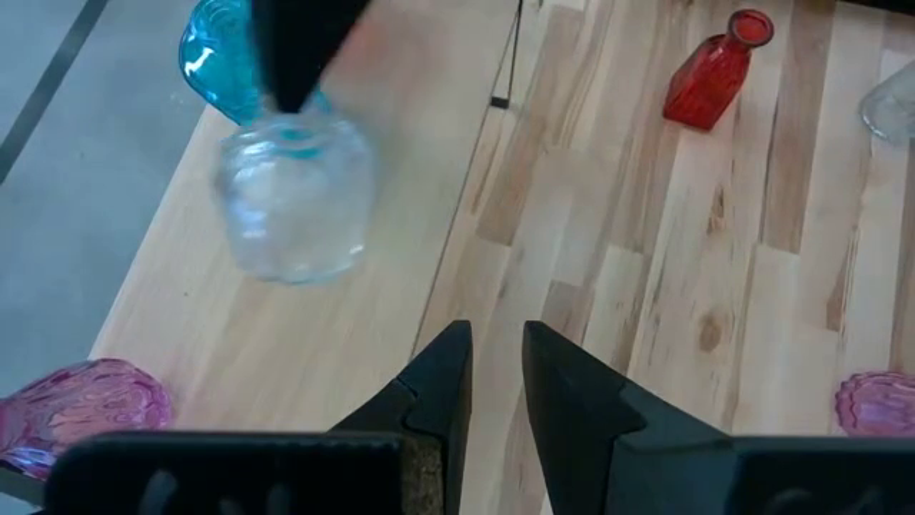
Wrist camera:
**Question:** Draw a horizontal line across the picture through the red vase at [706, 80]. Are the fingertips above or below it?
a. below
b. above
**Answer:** a

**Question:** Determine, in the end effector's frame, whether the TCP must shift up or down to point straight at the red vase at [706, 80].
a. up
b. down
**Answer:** a

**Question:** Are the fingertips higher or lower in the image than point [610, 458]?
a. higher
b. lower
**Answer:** a

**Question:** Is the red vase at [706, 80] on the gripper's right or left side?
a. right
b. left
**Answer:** a

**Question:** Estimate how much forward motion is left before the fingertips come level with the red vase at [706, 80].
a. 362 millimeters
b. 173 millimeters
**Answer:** a

